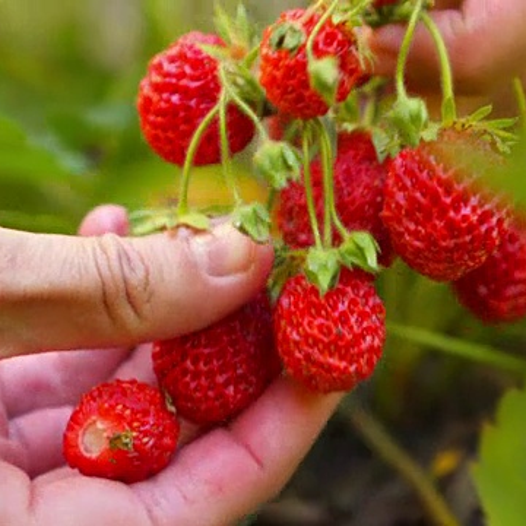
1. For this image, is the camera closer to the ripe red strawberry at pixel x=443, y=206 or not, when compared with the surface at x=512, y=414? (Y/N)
Y
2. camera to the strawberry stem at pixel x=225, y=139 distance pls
It's about 11.0 inches away.
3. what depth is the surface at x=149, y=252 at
The camera is 11.3 inches from the surface at x=149, y=252.
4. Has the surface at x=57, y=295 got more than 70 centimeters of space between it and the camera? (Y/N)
N
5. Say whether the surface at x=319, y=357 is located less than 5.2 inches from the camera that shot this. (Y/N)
N
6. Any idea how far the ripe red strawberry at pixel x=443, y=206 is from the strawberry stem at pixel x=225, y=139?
Just about 1.7 inches.
